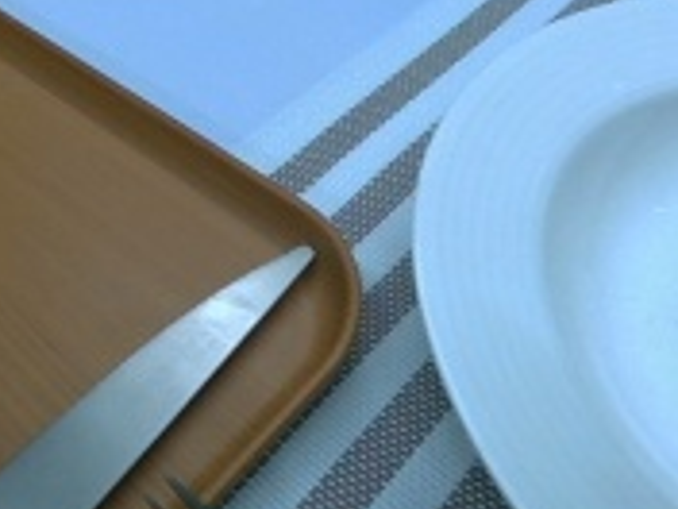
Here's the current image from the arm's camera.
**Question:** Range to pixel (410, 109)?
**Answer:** That's 25.5 cm.

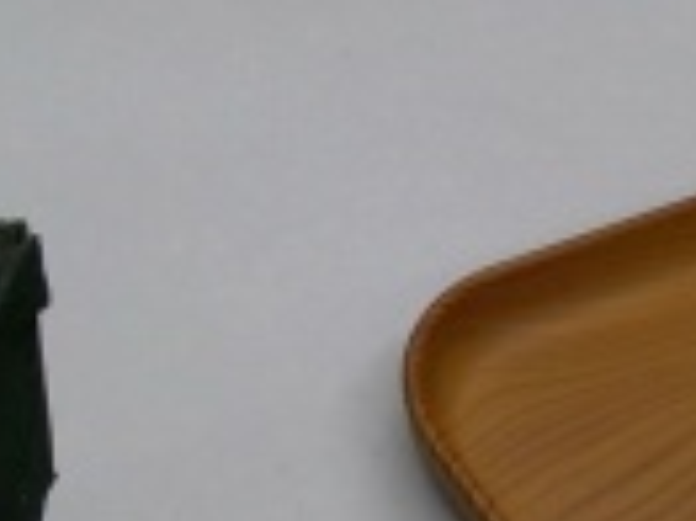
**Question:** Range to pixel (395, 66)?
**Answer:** That's 31.3 cm.

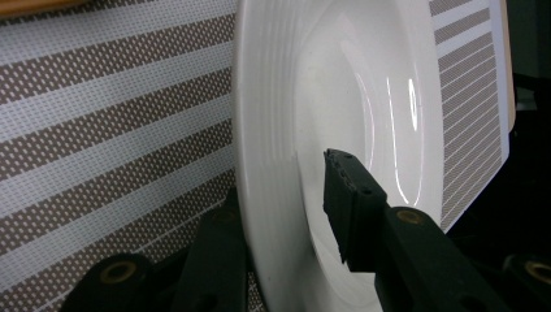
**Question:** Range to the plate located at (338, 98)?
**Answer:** That's 16.7 cm.

